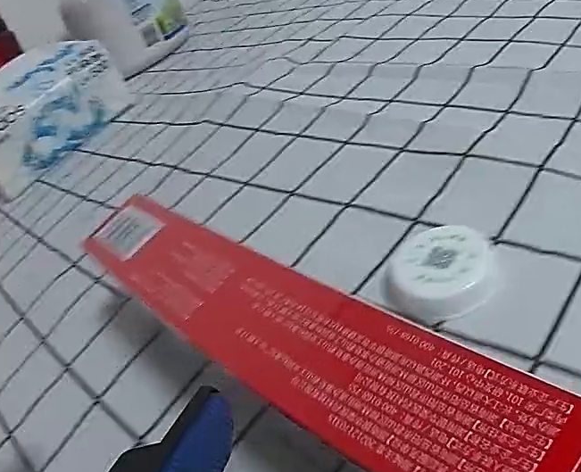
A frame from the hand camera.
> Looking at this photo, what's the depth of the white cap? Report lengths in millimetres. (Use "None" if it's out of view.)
188 millimeters
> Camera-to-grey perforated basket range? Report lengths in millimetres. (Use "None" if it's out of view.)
None
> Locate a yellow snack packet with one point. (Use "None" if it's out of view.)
None
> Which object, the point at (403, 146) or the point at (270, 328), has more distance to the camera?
the point at (403, 146)
